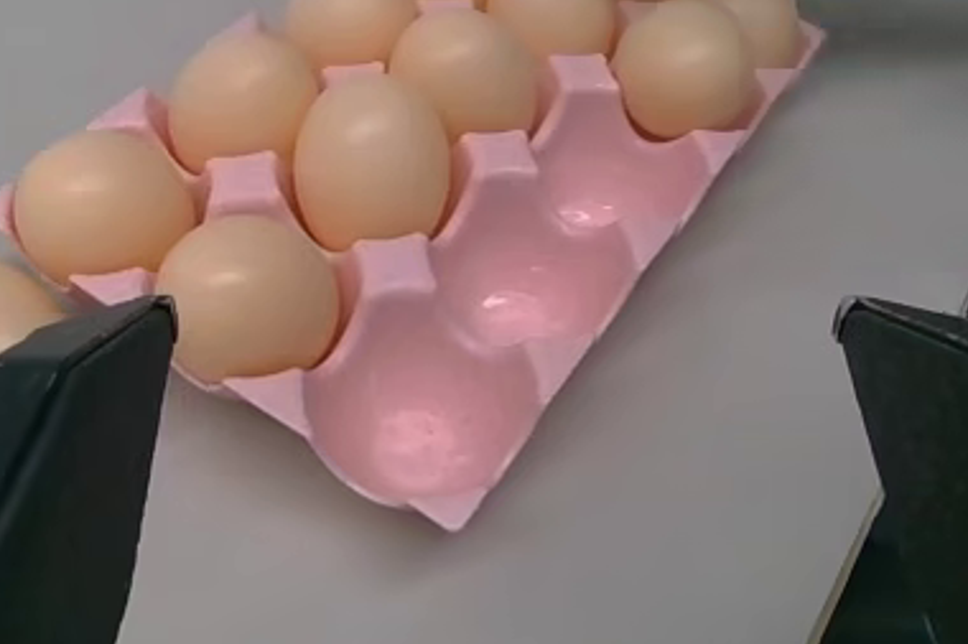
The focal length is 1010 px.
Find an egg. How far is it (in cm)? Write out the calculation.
Pixel: (103, 202)
Endpoints: (14, 214), (186, 190)
Span in the image = √((186 - 14)² + (214 - 190)²) = 174 px
Actual span ≈ 3.8 cm
Depth = focal length · actual span / span in the image = 1010 · 3.8 / 174 = 22.1 cm
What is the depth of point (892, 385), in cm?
9.4
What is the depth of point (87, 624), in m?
0.077
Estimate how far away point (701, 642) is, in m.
0.208
